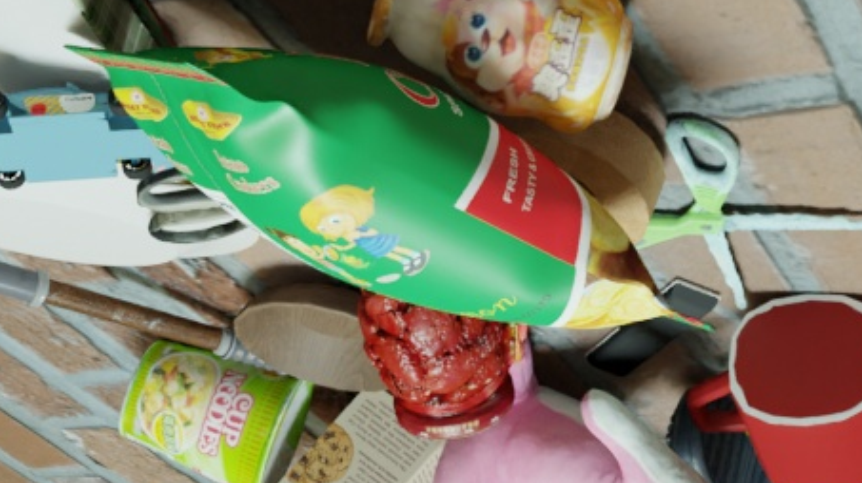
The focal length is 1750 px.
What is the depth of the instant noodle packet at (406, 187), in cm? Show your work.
Edges: (74, 48), (665, 314)
Real span ≈ 28.2 cm
Span in the image = √((665 − 74)² + (314 − 48)²) = 648 px
Depth = focal length × real span / span in the image = 1750 × 28.2 / 648 = 76.2 cm
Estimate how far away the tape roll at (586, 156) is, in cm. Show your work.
Edges: (502, 118), (639, 241)
Real span ≈ 8.9 cm
Span in the image = √((639 − 502)² + (241 − 118)²) = 184 px
Depth = focal length × real span / span in the image = 1750 × 8.9 / 184 = 84.6 cm
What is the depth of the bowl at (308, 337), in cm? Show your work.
Edges: (234, 320), (384, 387)
Real span ≈ 10.2 cm
Span in the image = √((384 − 234)² + (387 − 320)²) = 164 px
Depth = focal length × real span / span in the image = 1750 × 10.2 / 164 = 108.8 cm
